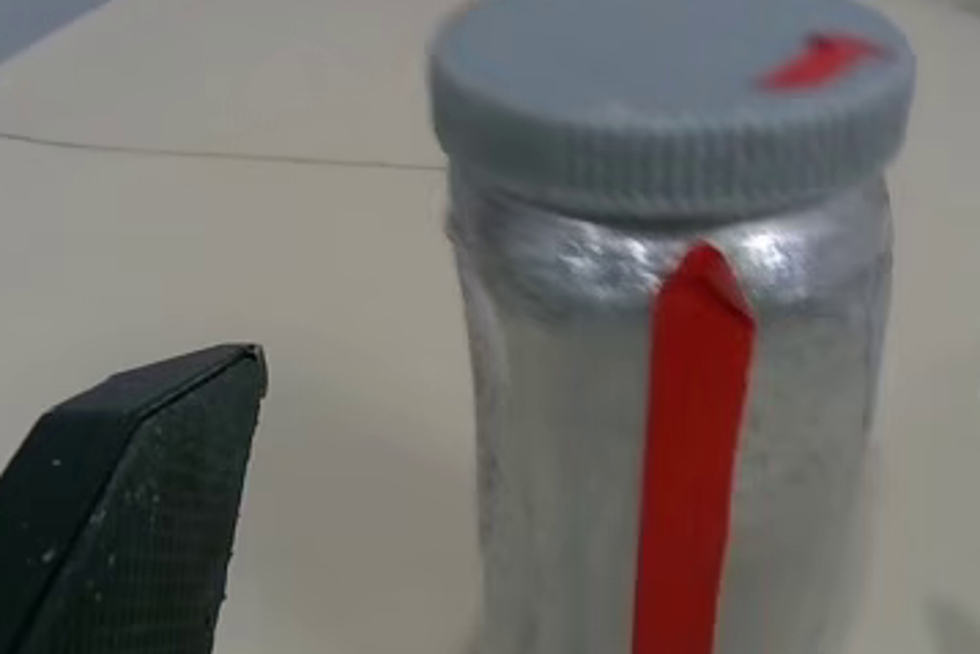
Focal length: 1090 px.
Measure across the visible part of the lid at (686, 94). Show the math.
Physical span ≈ 4.7 cm
Edge pixels: (433, 94), (910, 94)
Apparent span = 910 - 433 = 477 px
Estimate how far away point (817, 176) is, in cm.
9.6
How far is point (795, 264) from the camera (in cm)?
9.6
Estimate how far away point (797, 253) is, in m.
0.096
